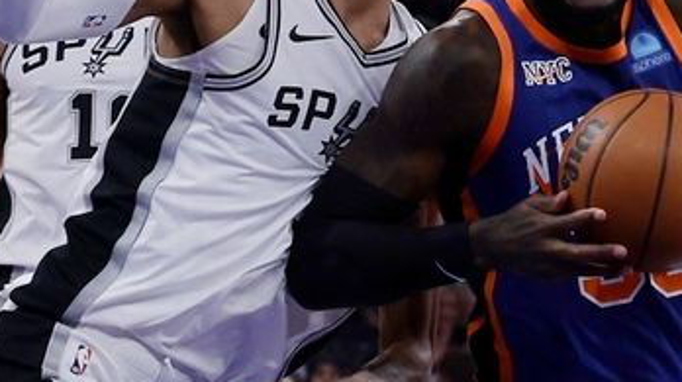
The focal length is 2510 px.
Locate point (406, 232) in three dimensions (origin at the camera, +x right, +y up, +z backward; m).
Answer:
(0.12, -0.08, -4.62)

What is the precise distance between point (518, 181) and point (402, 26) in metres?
0.55

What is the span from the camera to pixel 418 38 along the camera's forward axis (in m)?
4.98

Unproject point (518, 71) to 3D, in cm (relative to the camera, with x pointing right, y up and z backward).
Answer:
(33, 22, -469)

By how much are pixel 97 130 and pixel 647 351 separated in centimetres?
142

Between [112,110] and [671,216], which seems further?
[112,110]

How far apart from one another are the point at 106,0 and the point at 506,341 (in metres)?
1.00

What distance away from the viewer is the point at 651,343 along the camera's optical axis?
15.5 ft

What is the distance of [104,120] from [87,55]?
0.17 m

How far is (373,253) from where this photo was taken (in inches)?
183

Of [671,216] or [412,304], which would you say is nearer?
[671,216]

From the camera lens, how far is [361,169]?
4705 mm

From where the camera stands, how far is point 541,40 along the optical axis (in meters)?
4.75

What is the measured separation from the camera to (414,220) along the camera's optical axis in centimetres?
500

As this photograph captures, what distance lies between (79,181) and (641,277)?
1.29m

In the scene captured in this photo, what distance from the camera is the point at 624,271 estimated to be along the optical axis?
448 centimetres

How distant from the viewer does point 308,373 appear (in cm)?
1113

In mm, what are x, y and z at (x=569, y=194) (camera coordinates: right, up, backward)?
(401, -7, -4400)

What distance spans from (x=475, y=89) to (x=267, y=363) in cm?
73

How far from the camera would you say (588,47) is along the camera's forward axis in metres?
4.76
